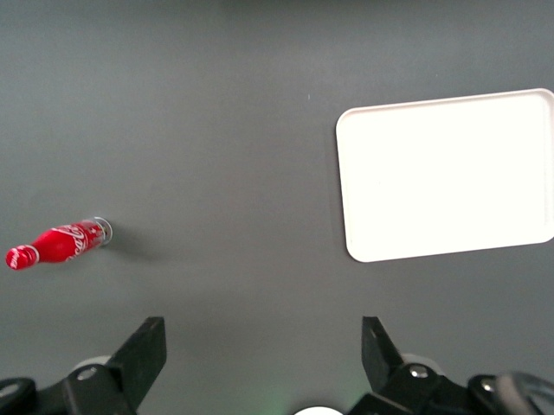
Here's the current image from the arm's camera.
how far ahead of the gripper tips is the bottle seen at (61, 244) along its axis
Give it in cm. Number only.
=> 30.1
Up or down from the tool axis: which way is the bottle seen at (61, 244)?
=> down
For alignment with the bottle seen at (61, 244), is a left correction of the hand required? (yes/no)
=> Yes
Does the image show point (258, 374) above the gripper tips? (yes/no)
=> No
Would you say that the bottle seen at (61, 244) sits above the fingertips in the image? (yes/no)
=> Yes
